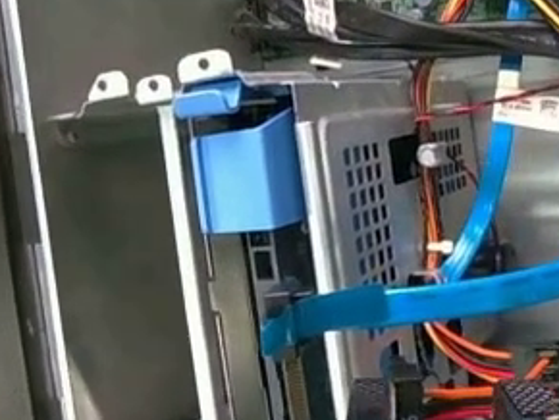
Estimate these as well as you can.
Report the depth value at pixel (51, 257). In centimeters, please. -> I'd estimate 23 centimeters.
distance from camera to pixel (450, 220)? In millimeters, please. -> Close to 278 millimeters.
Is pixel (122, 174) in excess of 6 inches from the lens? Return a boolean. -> true
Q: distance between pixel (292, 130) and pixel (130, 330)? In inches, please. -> 4 inches
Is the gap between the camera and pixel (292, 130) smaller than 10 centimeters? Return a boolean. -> false
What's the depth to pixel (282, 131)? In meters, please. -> The camera is 0.21 meters from pixel (282, 131).
